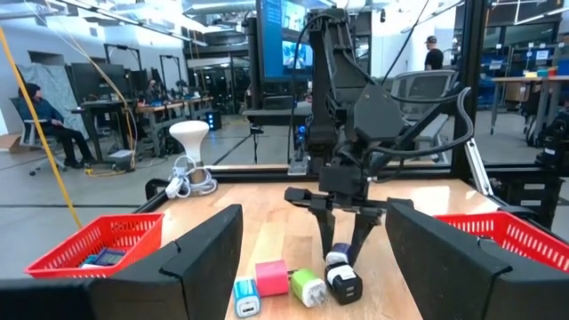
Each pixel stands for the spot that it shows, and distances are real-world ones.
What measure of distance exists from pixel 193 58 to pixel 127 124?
188.6 centimetres

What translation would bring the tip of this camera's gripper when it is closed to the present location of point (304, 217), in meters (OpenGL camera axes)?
(0.024, -0.087, -0.456)

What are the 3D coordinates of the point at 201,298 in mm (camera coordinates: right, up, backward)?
(-20, -32, -69)

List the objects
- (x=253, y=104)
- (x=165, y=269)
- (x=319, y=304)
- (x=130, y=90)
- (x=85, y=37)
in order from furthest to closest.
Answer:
1. (x=85, y=37)
2. (x=130, y=90)
3. (x=253, y=104)
4. (x=319, y=304)
5. (x=165, y=269)

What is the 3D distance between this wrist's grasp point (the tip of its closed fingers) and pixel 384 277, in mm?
329

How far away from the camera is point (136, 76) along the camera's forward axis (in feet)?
14.853

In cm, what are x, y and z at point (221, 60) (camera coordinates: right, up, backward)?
(-122.3, 193.8, -539.9)

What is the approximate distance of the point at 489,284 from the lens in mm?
58

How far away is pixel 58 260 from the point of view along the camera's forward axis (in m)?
0.380

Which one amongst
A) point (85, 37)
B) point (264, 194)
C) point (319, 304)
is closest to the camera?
point (319, 304)

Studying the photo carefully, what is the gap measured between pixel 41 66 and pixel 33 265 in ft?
18.420

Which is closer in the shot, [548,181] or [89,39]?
[548,181]

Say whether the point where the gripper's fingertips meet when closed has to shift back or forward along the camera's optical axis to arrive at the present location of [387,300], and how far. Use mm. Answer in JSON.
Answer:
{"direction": "forward", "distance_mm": 235}

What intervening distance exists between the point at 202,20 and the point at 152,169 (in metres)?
3.021

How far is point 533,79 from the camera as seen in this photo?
365.8cm

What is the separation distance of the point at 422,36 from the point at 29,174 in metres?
6.354

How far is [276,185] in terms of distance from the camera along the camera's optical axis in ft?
2.463

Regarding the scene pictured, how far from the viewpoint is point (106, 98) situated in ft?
12.533

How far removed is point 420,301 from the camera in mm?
84

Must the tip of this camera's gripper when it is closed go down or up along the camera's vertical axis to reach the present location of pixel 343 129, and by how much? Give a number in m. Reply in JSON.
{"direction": "up", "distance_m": 0.070}

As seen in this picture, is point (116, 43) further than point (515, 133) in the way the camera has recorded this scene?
Yes

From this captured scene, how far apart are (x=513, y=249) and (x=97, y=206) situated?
10.702 feet

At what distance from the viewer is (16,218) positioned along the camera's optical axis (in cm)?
264.6

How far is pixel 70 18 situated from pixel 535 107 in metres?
7.189

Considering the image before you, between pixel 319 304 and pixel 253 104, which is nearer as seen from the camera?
pixel 319 304

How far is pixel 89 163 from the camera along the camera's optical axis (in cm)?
411.5

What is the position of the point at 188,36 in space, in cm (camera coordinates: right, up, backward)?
(-181.6, 231.9, -526.1)
